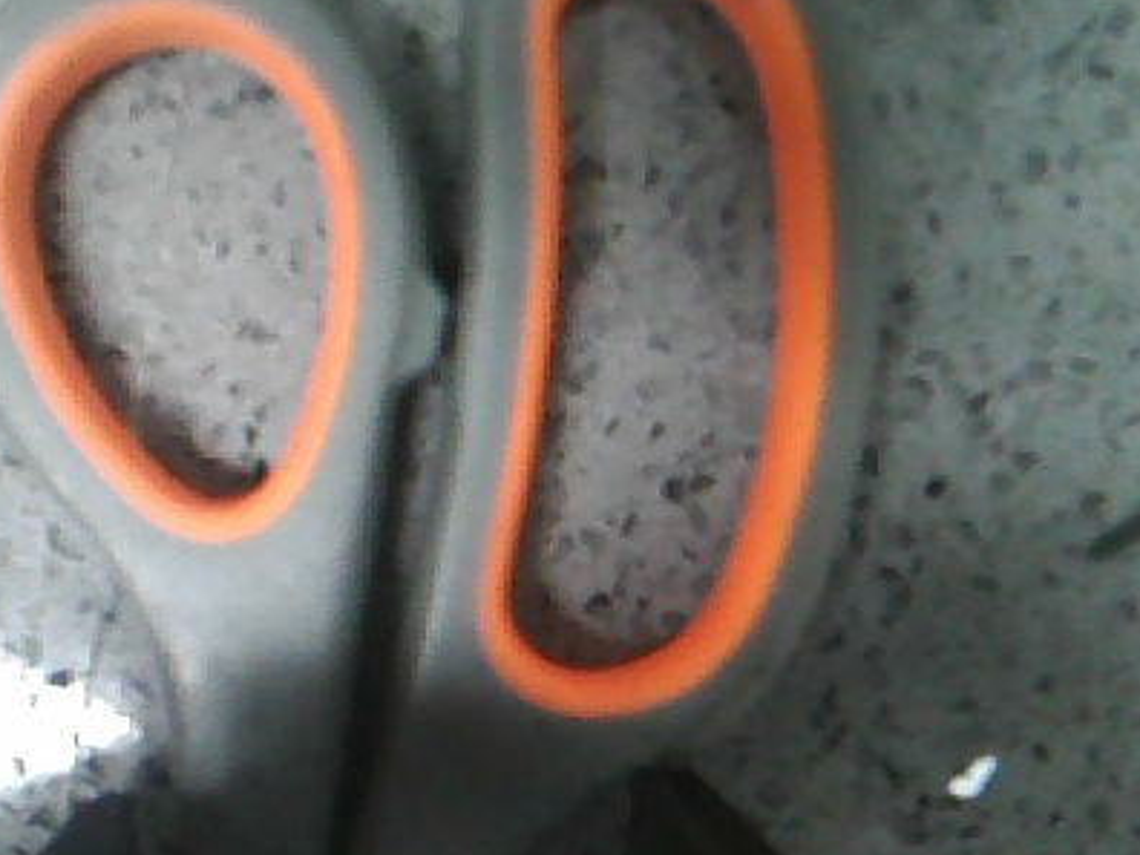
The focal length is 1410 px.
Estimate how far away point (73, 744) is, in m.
0.13
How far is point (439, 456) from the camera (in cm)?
12.0
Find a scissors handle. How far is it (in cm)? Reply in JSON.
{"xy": [510, 735], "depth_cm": 11.8}
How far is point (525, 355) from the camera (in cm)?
11.7
